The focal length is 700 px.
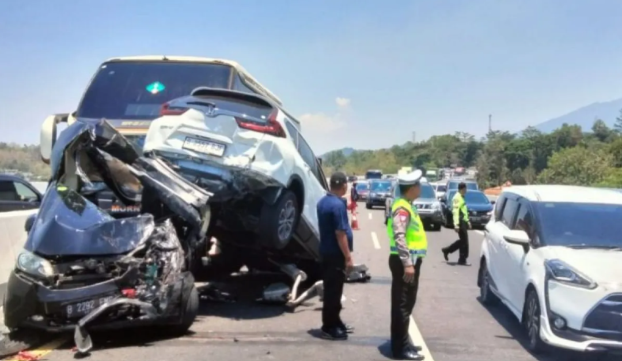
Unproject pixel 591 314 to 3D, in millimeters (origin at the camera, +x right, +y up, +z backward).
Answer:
(2653, -1260, -6645)

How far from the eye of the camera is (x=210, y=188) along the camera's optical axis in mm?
8648

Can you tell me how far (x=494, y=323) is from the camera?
898 centimetres

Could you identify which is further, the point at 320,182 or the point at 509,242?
the point at 320,182

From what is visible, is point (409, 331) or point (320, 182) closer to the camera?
point (409, 331)

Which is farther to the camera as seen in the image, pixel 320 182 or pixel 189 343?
pixel 320 182

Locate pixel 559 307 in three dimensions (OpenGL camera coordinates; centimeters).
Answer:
(243, -124, -686)

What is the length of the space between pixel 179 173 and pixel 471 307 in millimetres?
4589

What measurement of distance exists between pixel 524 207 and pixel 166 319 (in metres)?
4.56

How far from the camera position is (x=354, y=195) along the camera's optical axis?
33031 mm

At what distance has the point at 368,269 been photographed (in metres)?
13.8

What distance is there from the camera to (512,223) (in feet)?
30.1

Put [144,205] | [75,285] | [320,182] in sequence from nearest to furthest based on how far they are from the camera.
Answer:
1. [75,285]
2. [144,205]
3. [320,182]

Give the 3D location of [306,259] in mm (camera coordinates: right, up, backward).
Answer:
(-75, -1211, -10758)

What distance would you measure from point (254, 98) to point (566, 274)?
4.33 metres

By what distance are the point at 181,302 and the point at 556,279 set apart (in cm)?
381

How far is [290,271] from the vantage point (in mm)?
10070

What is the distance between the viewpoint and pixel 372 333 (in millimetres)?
8164

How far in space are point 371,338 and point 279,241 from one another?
6.16 ft

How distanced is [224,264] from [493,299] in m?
4.18

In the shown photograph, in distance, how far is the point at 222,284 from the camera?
11000 mm

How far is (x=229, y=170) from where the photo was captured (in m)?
8.40

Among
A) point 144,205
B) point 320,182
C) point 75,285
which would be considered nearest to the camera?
point 75,285
